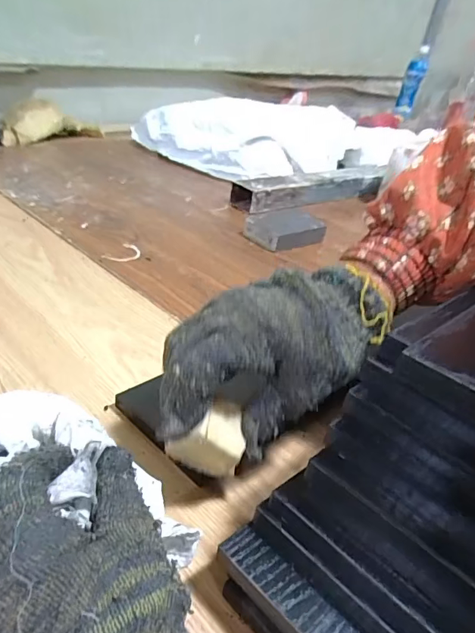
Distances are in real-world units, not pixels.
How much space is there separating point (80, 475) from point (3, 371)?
0.202 meters

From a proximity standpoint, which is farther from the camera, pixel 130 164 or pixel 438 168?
pixel 130 164

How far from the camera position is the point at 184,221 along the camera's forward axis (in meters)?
0.727

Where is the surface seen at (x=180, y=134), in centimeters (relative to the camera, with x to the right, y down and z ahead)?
(-12.3, -35.9, 99.9)

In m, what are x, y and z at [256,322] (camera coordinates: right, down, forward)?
(0.009, 0.005, 0.237)

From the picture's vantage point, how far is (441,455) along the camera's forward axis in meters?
0.196

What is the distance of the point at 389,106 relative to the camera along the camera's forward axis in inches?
87.48

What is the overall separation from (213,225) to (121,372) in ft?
1.293

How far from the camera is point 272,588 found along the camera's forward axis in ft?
0.638

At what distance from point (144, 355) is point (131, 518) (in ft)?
0.749

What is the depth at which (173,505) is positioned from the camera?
0.266 m

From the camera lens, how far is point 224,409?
0.258 m

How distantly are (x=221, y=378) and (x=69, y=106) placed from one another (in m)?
1.213

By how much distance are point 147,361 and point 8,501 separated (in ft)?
0.771

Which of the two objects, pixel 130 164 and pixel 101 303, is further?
pixel 130 164

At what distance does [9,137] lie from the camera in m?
0.977

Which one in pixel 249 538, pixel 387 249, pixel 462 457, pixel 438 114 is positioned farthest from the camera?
pixel 438 114

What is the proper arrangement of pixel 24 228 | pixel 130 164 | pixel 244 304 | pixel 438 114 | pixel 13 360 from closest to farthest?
pixel 244 304
pixel 13 360
pixel 24 228
pixel 130 164
pixel 438 114

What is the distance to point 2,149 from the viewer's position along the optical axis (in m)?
0.934

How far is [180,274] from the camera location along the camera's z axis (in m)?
0.570

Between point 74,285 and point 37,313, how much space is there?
0.071 metres

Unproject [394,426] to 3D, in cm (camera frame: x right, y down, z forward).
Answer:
(7.0, 5.2, 20.7)

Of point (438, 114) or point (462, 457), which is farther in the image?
point (438, 114)
